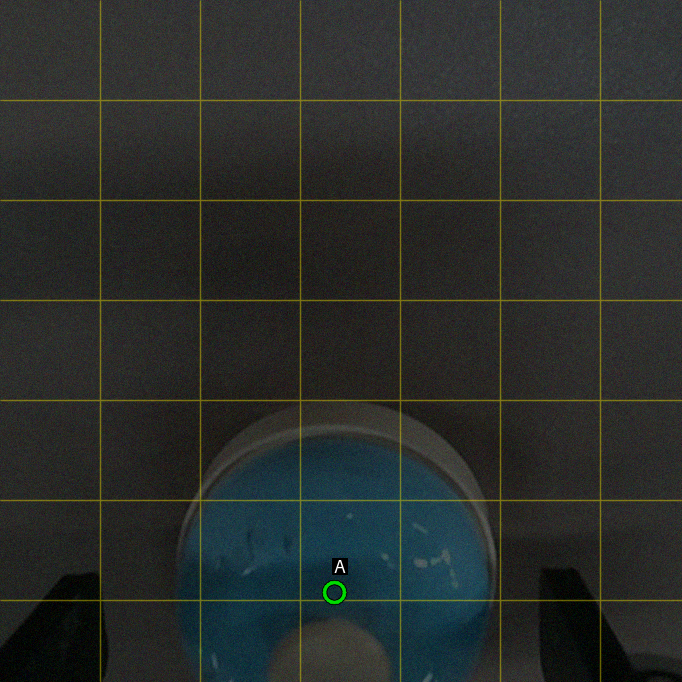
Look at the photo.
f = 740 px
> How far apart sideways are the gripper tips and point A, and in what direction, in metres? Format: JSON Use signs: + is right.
{"right_m": 0.005}
